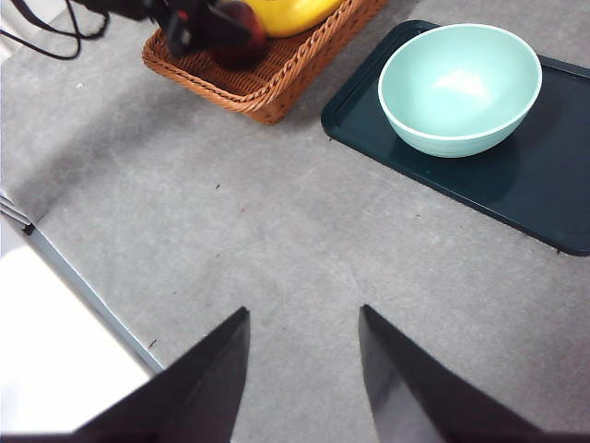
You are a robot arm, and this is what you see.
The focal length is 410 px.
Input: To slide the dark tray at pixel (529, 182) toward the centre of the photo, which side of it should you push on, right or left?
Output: right
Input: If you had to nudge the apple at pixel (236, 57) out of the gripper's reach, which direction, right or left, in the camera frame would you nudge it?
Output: left
